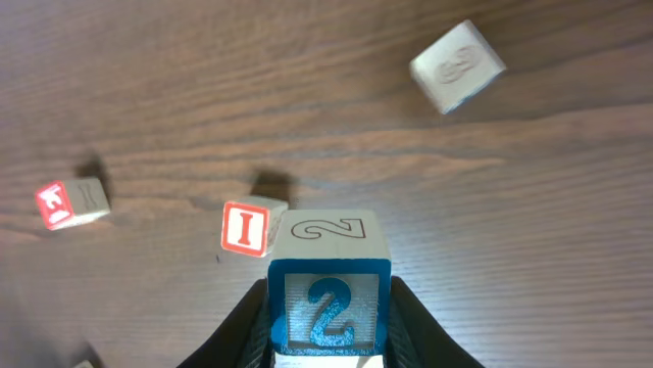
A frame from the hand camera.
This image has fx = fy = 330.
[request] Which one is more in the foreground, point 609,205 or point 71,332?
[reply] point 609,205
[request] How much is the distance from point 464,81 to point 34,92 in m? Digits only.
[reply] 0.340
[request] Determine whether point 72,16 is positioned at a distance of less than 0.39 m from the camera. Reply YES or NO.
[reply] YES
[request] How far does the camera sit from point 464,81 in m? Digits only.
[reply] 0.157
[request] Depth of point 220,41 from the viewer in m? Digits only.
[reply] 0.226
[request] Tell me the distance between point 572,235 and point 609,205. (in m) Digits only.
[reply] 0.023
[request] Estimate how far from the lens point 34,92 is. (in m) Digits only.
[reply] 0.281
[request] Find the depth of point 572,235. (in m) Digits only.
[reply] 0.176
